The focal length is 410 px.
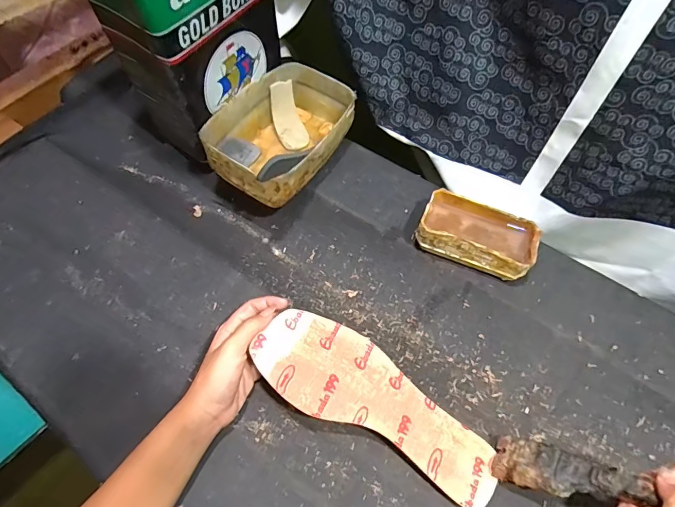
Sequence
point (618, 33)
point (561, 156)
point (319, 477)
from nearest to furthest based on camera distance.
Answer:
point (319, 477) < point (618, 33) < point (561, 156)

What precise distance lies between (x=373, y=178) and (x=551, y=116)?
231mm

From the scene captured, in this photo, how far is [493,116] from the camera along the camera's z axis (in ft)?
1.828

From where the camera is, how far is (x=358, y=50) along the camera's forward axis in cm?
56.0

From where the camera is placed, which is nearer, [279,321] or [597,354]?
[279,321]

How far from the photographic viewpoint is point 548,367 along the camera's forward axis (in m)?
0.438

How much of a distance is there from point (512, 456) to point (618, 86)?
15.48 inches

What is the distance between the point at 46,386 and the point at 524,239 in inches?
20.33

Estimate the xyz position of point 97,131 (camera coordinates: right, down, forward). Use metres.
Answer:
(-0.335, -0.171, 0.576)

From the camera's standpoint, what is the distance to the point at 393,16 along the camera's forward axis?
55.2cm

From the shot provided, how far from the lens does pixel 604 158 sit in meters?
0.499

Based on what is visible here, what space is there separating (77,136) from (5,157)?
0.282 ft

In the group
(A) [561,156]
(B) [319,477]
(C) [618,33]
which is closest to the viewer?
(B) [319,477]

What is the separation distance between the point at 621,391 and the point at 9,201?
28.39 inches

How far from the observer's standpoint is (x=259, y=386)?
1.330 feet

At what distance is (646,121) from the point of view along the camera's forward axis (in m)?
0.452

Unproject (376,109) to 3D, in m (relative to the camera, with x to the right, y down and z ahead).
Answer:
(0.058, -0.214, 0.615)

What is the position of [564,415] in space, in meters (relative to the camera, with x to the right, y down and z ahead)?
(0.233, 0.166, 0.424)

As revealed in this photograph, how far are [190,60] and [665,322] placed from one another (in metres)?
0.573

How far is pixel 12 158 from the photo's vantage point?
52.5 cm

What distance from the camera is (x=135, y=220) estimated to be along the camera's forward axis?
0.491 meters

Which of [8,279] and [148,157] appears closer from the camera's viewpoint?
[8,279]

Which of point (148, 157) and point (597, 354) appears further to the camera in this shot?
point (148, 157)
